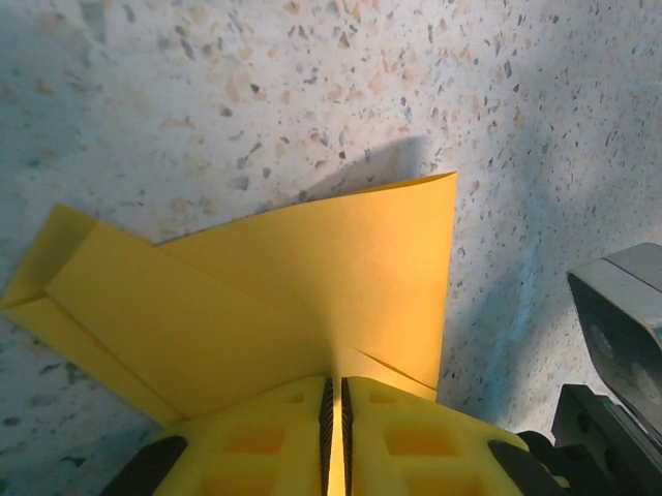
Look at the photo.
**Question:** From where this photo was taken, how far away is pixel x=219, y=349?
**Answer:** 7 centimeters

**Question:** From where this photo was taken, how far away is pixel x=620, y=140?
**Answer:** 19 centimeters

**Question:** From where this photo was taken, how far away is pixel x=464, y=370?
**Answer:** 14 centimeters

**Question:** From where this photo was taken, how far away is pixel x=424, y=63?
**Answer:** 9 centimeters

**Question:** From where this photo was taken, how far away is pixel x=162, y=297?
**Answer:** 6 centimeters

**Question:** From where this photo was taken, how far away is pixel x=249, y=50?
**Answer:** 6 centimeters

